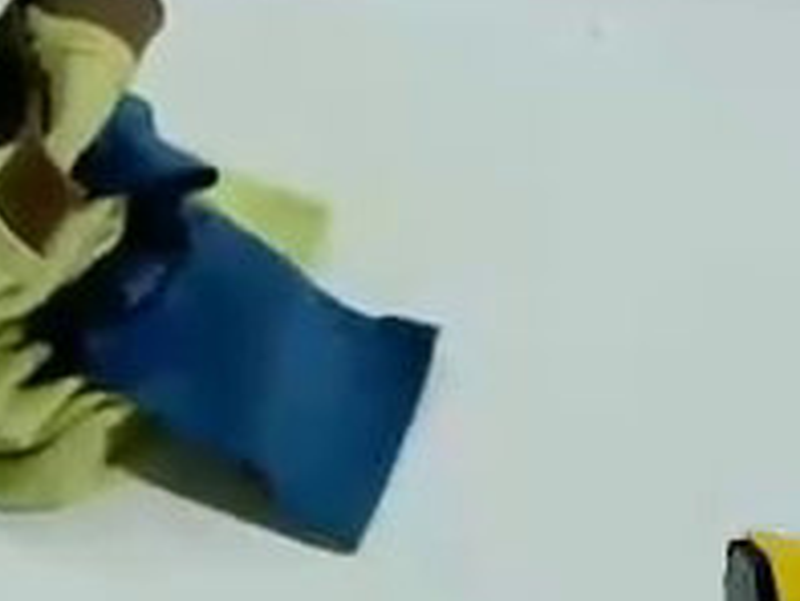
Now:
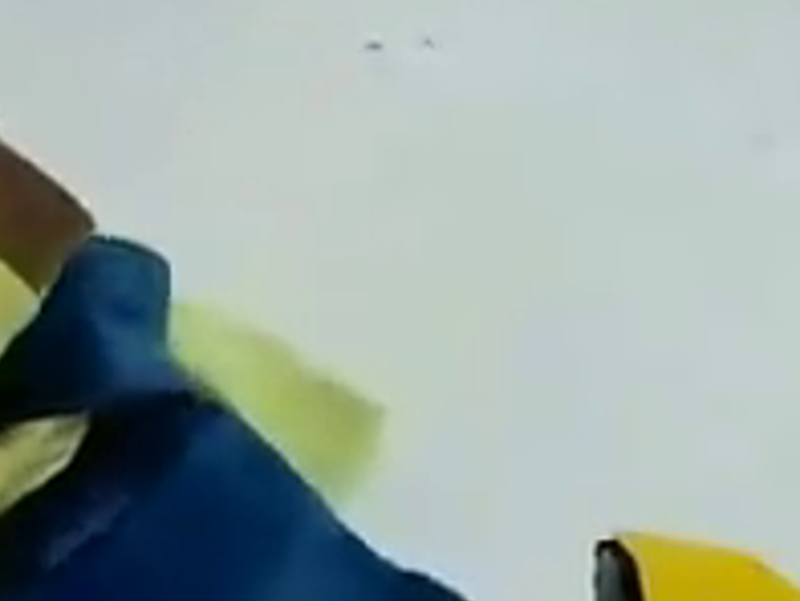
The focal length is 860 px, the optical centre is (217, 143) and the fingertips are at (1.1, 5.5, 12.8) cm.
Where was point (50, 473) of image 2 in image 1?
[108, 245]
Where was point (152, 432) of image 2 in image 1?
[166, 224]
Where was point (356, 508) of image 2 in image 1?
[327, 278]
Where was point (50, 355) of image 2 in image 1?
[99, 151]
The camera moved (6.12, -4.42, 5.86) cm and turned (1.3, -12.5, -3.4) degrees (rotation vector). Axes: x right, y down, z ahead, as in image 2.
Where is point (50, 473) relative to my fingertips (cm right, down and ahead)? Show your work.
Match in image 1: (108, 245)
Lens distortion: noticeable, but triangulation still works here
Corrected for the turn = (108, 245) rotated by (-1.3, 12.5, 3.4) degrees = (290, 263)
Shift in x = 290 − 50 = 240 px
Pixels from centre = 290 − 217 = 73 px
Depth = (focal length × move right − pixels from centre × move ahead) ÷ shift = (860 × 6.12 − 73 × 5.86) ÷ 240 = (5263.2 − 427.78) ÷ 240 = 4835.42 ÷ 240 = 20.1 cm
Right of the camera ≈ -4.2 cm
Down from the camera ≈ 8.3 cm
Offset = (right, down, depth) − fingertips = (-4.2, 8.3, 20.1) − (1.1, 5.5, 12.8) = (-5.3, 2.8, 7.3) cm
Between the fingers? no
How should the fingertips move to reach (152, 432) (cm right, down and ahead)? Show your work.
Match in image 1: (166, 224)
Lens distortion: small
Corrected for the turn = (166, 224) rotated by (-1.3, 12.5, 3.4) degrees = (349, 247)
Shift in x = 349 − 152 = 197 px
Pixels from centre = 349 − 217 = 132 px
Depth = (focal length × move right − pixels from centre × move ahead) ÷ shift = (860 × 6.12 − 132 × 5.86) ÷ 197 = (5263.2 − 773.52) ÷ 197 = 4489.68 ÷ 197 = 22.8 cm
Right of the camera ≈ -1.8 cm
Down from the camera ≈ 8.0 cm
Offset = (right, down, depth) − fingertips = (-1.8, 8.0, 22.8) − (1.1, 5.5, 12.8) = (-2.9, 2.5, 10.0) cm
Between the fingers? no
